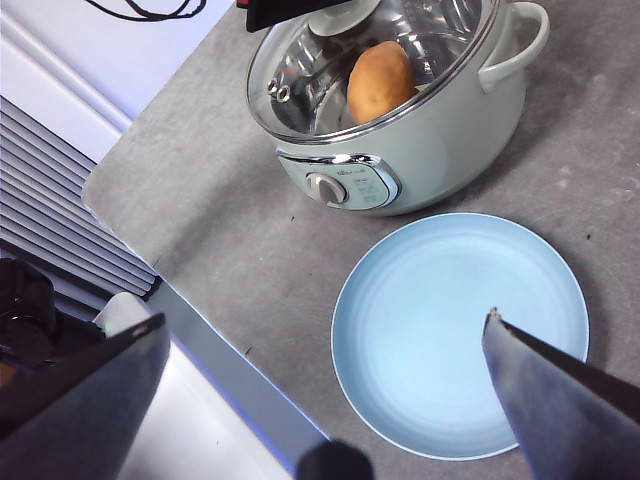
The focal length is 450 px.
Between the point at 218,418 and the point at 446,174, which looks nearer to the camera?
the point at 446,174

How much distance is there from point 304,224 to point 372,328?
6.34 inches

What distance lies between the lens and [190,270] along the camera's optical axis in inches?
22.41

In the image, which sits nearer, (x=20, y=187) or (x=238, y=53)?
(x=238, y=53)

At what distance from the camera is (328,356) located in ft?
1.383

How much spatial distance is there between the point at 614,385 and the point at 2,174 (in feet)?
5.118

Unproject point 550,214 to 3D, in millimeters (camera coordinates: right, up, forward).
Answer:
(189, 20, 386)

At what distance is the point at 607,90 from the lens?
0.414m

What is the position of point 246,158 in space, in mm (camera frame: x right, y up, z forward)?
(-113, 111, 624)

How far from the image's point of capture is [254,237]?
54.4 centimetres

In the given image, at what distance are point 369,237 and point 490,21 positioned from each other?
21.9cm

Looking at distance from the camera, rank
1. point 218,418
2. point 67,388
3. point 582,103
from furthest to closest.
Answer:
point 218,418 → point 582,103 → point 67,388

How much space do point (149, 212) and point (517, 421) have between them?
0.646 m

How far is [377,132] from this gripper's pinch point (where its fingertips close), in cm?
24.0

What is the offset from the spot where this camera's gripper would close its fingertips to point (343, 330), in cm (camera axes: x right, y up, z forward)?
(1.4, -5.8, 27.4)

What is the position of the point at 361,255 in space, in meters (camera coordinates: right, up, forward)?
(0.034, -0.017, 0.459)

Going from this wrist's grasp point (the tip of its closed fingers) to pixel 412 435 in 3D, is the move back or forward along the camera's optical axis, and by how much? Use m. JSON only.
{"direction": "forward", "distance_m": 0.209}

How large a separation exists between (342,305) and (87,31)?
4.258 feet

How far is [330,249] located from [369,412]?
0.578ft

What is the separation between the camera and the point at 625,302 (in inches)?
12.93

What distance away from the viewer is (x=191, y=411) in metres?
0.478

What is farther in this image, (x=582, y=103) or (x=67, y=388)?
(x=582, y=103)

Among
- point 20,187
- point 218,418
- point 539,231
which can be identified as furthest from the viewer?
point 20,187

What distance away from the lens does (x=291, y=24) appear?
458mm

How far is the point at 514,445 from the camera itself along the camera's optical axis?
30.3 cm

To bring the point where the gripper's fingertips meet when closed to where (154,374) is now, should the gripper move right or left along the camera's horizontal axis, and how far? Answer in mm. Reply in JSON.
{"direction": "left", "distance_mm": 45}

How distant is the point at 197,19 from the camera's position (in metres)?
1.439
